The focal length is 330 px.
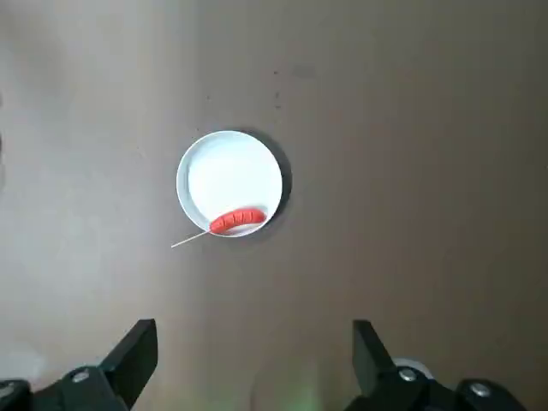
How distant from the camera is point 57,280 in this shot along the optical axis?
0.642 meters

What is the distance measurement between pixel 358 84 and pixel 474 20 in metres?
0.206

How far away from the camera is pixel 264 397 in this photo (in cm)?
66.0

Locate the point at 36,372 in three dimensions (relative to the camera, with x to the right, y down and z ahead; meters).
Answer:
(-0.491, 0.340, 0.678)

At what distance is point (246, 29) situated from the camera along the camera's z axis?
1.801ft

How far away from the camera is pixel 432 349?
2.046 ft

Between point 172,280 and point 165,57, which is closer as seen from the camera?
point 165,57

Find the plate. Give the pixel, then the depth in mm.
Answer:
[229,175], 588 mm

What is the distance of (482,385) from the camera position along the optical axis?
0.090 m

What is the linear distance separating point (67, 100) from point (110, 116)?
83 millimetres

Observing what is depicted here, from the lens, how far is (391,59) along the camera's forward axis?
54.4 cm

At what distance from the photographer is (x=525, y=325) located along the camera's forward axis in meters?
0.606

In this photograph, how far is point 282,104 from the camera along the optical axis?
56.6cm

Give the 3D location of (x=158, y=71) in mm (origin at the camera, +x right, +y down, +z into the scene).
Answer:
(-200, -234, 568)

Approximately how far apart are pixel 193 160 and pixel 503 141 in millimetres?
530

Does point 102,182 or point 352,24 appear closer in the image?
point 352,24

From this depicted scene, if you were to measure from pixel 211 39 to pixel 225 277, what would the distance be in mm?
420
